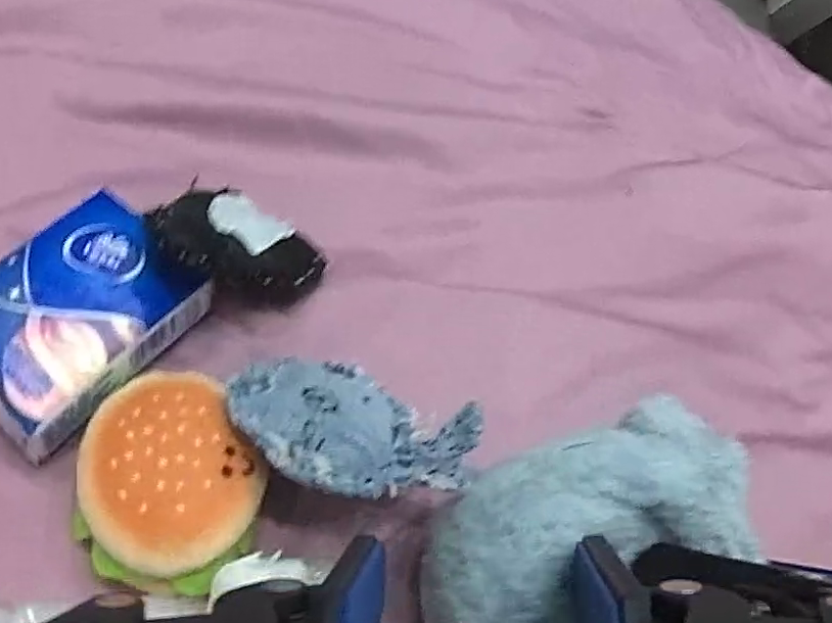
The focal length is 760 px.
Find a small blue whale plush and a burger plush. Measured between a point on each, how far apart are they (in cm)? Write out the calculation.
Small blue whale plush: pixel (318, 422), depth ≈ 18.3 cm
Burger plush: pixel (171, 486), depth ≈ 17.0 cm
Offset in the image plane ≈ 3.7 cm
Depth offset = 18.3 - 17.0 = 1.3 cm
Distance = √(offset in the image plane² + depth offset²) = √(3.7² + 1.3²) = 3.9 cm
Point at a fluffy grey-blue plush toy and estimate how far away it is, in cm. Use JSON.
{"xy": [642, 482], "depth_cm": 17.4}
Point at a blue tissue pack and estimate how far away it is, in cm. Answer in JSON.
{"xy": [80, 306], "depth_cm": 18.8}
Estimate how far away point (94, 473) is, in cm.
16.5
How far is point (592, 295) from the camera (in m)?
0.289
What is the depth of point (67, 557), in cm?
17.4
